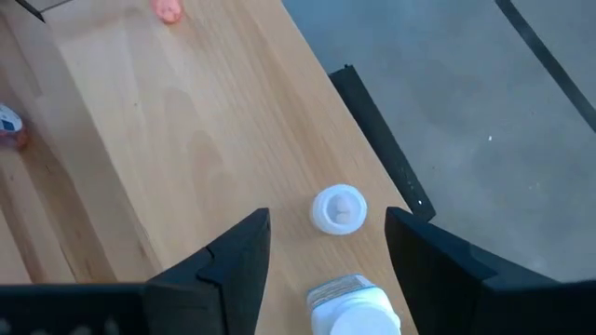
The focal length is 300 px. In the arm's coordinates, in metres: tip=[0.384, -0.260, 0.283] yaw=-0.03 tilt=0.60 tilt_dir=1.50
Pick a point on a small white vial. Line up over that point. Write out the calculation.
Small white vial: pixel (338, 209)
Spot straight below the gripper: (311, 232)
Gap right in the picture ≈ 0.014 m
Gap up in the picture ≈ 0.011 m
Picture right, in the arm's axes = (cos(yaw), sin(yaw)) = (cos(-0.03), sin(-0.03)) = (1.000, -0.030)
Picture up, in the arm's axes = (-sin(yaw), cos(yaw)) = (0.030, 1.000)
Move = gap right × picture right + gap up × picture up = 0.014 × (1.000, -0.030) + 0.011 × (0.030, 1.000) = (0.014, 0.011) m
Goal = tip + move = (0.384, -0.260) + (0.014, 0.011) = (0.398, -0.249) m
Length of the move = √(0.014² + 0.011²) = 0.018 m
Lined up to begin with (within 0.02 m)? 0.018 < 0.02, so yes
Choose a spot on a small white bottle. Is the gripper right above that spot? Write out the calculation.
Small white bottle: pixel (348, 303)
Spot straight below the gripper: (311, 232)
Gap right in the picture ≈ 0.016 m
Gap up in the picture ≈ -0.041 m
Picture right, in the arm's axes = (cos(yaw), sin(yaw)) = (cos(-0.03), sin(-0.03)) = (1.000, -0.030)
Picture up, in the arm's axes = (-sin(yaw), cos(yaw)) = (0.030, 1.000)
Move = gap right × picture right + gap up × picture up = 0.016 × (1.000, -0.030) + (-0.041) × (0.030, 1.000) = (0.015, -0.041) m
Goal = tip + move = (0.384, -0.260) + (0.015, -0.041) = (0.399, -0.301) m
Length of the move = √(0.015² + (-0.041)²) = 0.044 m
Lined up (within 0.02 m)? 0.044 ≥ 0.02, so no
